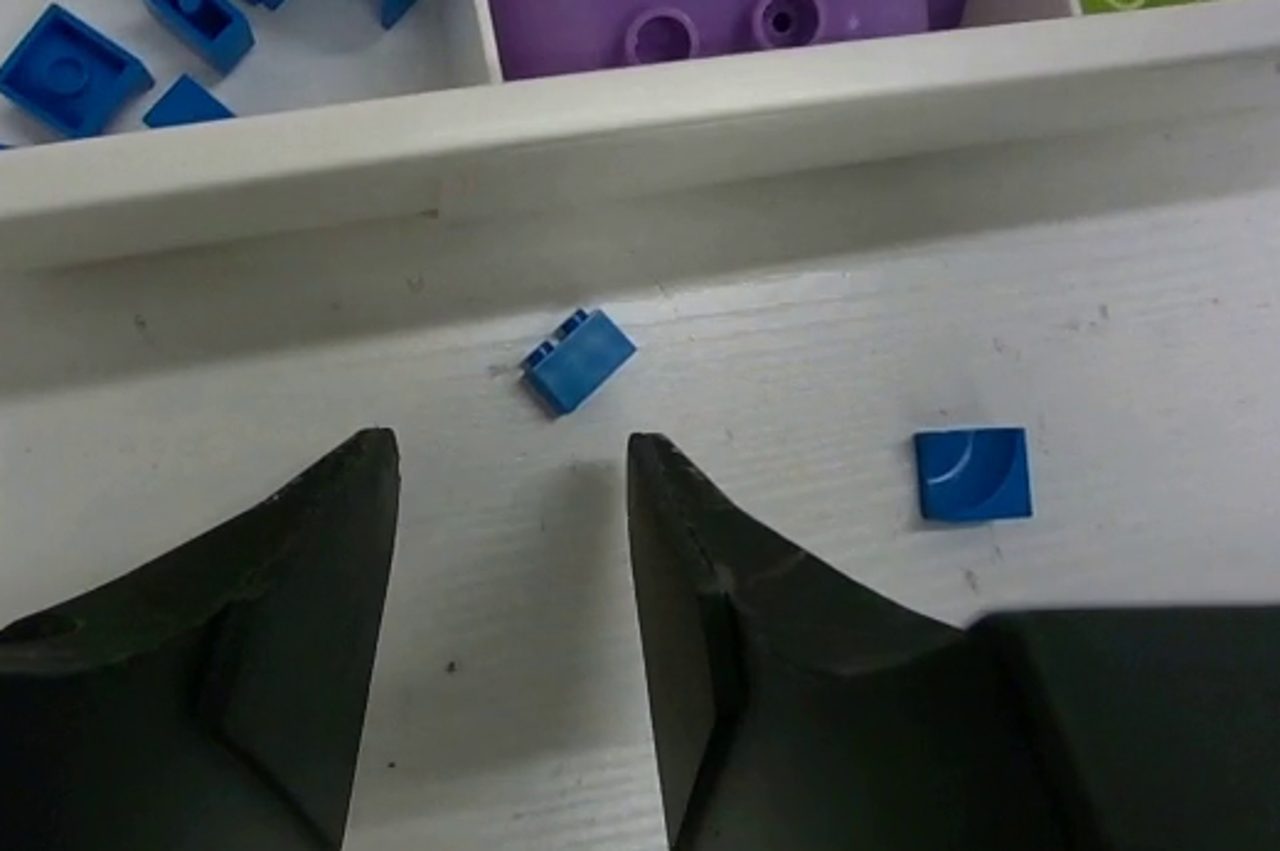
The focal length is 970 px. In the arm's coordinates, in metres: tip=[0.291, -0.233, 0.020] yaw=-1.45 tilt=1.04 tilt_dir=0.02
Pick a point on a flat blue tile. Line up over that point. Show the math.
Flat blue tile: at (971, 475)
Where the gripper would land: (515, 455)
Offset right in the image ≈ 0.079 m
Offset up in the image ≈ -0.005 m
Image right, in the arm's axes = (cos(yaw), sin(yaw)) = (cos(-1.45), sin(-1.45)) = (0.121, -0.993)
Image up, in the arm's axes = (-sin(yaw), cos(yaw)) = (0.993, 0.121)
Move = offset right × image right + offset up × image up = 0.079 × (0.121, -0.993) + (-0.005) × (0.993, 0.121) = (0.005, -0.079) m
Goal = tip + move = (0.291, -0.233) + (0.005, -0.079) = (0.296, -0.312) m
Distance to move = √(0.005² + (-0.079)²) = 0.079 m
Lined up before moving (within 0.02 m)? 0.079 ≥ 0.02, so no
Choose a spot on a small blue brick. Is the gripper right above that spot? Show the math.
Small blue brick: at (579, 360)
Where the gripper would land: (515, 455)
Offset right in the image ≈ 0.009 m
Offset up in the image ≈ 0.015 m
Image right, in the arm's axes = (cos(yaw), sin(yaw)) = (cos(-1.45), sin(-1.45)) = (0.121, -0.993)
Image up, in the arm's axes = (-sin(yaw), cos(yaw)) = (0.993, 0.121)
Move = offset right × image right + offset up × image up = 0.009 × (0.121, -0.993) + 0.015 × (0.993, 0.121) = (0.016, -0.007) m
Goal = tip + move = (0.291, -0.233) + (0.016, -0.007) = (0.307, -0.240) m
Distance to move = √(0.016² + (-0.007)²) = 0.017 m
Lined up (within 0.02 m)? 0.017 < 0.02, so yes
